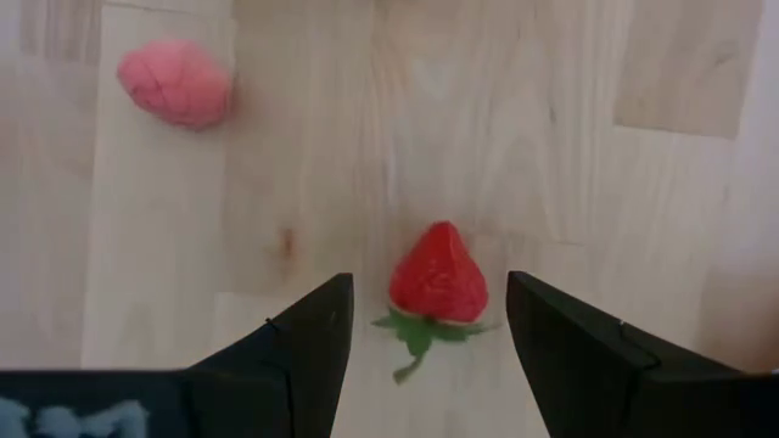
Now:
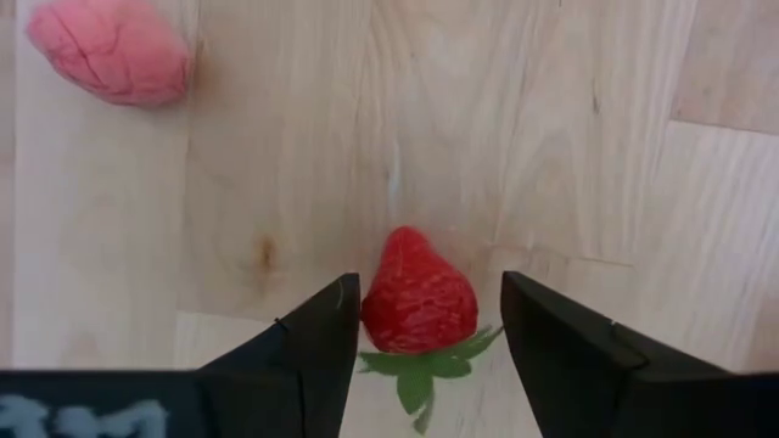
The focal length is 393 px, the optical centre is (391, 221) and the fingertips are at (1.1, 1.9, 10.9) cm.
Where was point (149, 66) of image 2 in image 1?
[203, 95]
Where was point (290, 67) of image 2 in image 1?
[307, 94]
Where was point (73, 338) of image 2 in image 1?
[130, 314]
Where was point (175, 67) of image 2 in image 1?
[221, 95]
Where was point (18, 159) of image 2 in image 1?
[97, 169]
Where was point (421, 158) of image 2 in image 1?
[412, 163]
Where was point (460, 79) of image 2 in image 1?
[441, 99]
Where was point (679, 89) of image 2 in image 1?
[619, 101]
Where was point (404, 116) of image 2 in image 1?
[398, 129]
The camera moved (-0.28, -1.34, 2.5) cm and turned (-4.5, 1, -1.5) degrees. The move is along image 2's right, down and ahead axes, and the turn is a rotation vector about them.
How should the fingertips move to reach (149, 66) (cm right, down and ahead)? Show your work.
Same point in image 1: (203, 95)
Lens distortion: small
With the camera's turn undone = (203, 95) rotated by (4.5, -1, 1.5) degrees = (193, 54)
Parallax in x = 193 - 149 = 44 px
Pixels from centre = 193 - 391 = -198 px
Depth = (focal length · move right - pixels from centre · move ahead) / parallax = (393 · (-0.28) - (-198) · 2.5) / 44 = (-110.04 - (-495)) / 44 = 384.96 / 44 = 8.7 cm
Right of the camera = (x - centre x) · depth / focal length = (149 - 391) · 8.7 / 393 = -5.4 cm
Down from the camera = (y - centre y) · depth / focal length = (66 - 221) · 8.7 / 393 = -3.4 cm
From the fingertips = (right, down, depth) - fingertips = (-5.4, -3.4, 8.7) - (1.1, 1.9, 10.9) = (-6.5, -5.3, -2.2) cm
Between the fingers? no
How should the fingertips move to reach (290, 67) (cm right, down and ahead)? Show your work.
Same point in image 1: (307, 94)
Lens distortion: small
With the camera's turn undone = (307, 94) rotated by (4.5, -1, 1.5) degrees = (301, 56)
Parallax in x = 301 - 290 = 11 px
Pixels from centre = 301 - 391 = -90 px
Depth = (focal length · move right - pixels from centre · move ahead) / parallax = (393 · (-0.28) - (-90) · 2.5) / 11 = (-110.04 - (-225)) / 11 = 114.96 / 11 = 10.5 cm
Right of the camera = (x - centre x) · depth / focal length = (290 - 391) · 10.5 / 393 = -2.7 cm
Down from the camera = (y - centre y) · depth / focal length = (67 - 221) · 10.5 / 393 = -4.1 cm
From the fingertips = (right, down, depth) - fingertips = (-2.7, -4.1, 10.5) - (1.1, 1.9, 10.9) = (-3.8, -6.0, -0.4) cm
Between the fingers? no
